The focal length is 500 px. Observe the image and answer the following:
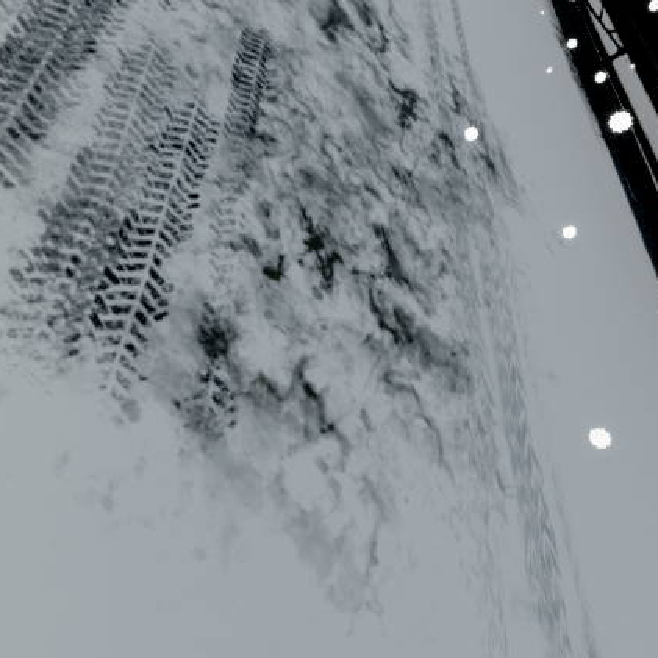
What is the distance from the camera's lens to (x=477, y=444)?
337 cm

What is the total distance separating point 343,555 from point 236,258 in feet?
4.77

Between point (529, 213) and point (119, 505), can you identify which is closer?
point (119, 505)

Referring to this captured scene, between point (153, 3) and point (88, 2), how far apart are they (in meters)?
0.46

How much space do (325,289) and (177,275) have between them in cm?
95

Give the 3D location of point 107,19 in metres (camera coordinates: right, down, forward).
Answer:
(-1.15, -1.60, 2.39)

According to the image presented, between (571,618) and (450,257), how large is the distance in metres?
2.53

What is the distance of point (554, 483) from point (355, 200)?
2.48 meters

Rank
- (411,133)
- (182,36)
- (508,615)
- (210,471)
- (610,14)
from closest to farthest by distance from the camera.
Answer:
(210,471)
(182,36)
(508,615)
(411,133)
(610,14)

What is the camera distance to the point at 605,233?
25.8 ft

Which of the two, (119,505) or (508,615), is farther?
(508,615)

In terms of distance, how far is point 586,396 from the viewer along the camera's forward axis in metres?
4.93

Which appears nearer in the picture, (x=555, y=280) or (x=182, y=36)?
(x=182, y=36)

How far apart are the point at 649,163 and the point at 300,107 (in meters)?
13.4

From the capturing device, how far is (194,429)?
198 centimetres

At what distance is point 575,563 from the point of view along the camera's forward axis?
367 centimetres

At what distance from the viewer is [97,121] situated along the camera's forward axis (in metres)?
2.14

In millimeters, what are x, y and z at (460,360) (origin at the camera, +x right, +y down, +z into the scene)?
(887, 203, 3584)

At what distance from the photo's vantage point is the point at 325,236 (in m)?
3.02

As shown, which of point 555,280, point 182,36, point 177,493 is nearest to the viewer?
point 177,493

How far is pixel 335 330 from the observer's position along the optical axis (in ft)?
9.15

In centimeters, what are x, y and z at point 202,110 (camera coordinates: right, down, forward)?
(-71, -123, 266)

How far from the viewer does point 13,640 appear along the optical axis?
54.1 inches
